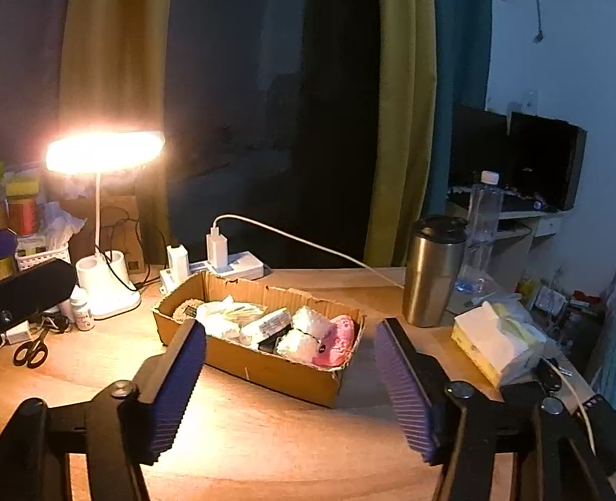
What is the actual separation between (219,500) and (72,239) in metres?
0.498

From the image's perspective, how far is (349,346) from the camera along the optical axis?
15.68 inches

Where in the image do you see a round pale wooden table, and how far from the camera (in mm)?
[295, 486], 263 mm

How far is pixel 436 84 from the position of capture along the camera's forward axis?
0.959 metres

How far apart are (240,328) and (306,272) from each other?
0.871 ft

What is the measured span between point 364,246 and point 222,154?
62.1 cm

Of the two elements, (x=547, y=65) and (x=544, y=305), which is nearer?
(x=547, y=65)

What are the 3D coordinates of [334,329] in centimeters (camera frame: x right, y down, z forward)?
(3.4, 10.1, 41.4)

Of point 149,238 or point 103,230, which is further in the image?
point 149,238

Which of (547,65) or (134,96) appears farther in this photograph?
(547,65)

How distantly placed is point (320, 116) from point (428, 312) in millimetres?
728

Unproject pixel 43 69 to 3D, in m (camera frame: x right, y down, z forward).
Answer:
(-0.587, -0.400, 0.478)

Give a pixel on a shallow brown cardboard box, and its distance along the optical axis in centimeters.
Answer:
(259, 357), 35.0 centimeters

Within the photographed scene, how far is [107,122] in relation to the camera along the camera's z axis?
22.20 inches

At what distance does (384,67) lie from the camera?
888 millimetres

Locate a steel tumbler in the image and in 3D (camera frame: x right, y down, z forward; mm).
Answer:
(433, 271), at (182, 32, 457)

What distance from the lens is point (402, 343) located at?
0.108 meters

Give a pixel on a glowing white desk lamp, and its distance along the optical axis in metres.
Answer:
(103, 151), 0.326 metres

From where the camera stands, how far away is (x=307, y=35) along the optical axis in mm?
887

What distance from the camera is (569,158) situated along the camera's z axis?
124.1cm

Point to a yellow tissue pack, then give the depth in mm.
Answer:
(497, 347), 373 mm

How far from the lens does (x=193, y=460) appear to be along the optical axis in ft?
0.905
